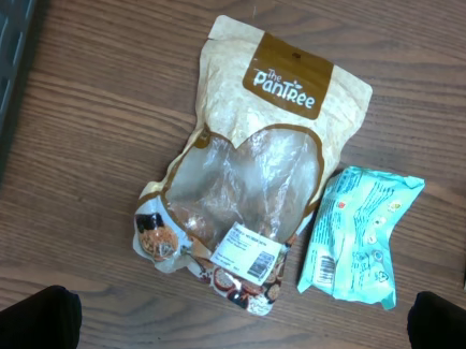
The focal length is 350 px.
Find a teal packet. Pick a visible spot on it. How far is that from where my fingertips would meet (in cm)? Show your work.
Where the fingertips would meet: at (238, 306), depth ≈ 9.5 cm
Teal packet: at (367, 199), depth ≈ 28.7 cm
Ahead = object depth − fingertip depth = 28.7 − 9.5 = 19.2 cm
Right of the fingertips ≈ 10.5 cm
Down from the fingertips ≈ -2.1 cm
Total distance = √(ahead² + right² + down²) = √(19.2² + 10.5² + (-2.1)²) = 22.0 cm
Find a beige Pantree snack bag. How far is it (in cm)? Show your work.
Position in the image: (222, 215)
Opposite edges: (194, 272), (298, 50)
Apparent size = √((298 − 194)² + (272 − 50)²) = 245 px
True size ≈ 20.9 cm
Depth = focal length × true size / apparent size = 350 × 20.9 / 245 = 29.9 cm
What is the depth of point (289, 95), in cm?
28.8
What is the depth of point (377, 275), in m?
0.284
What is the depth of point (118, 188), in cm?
30.2
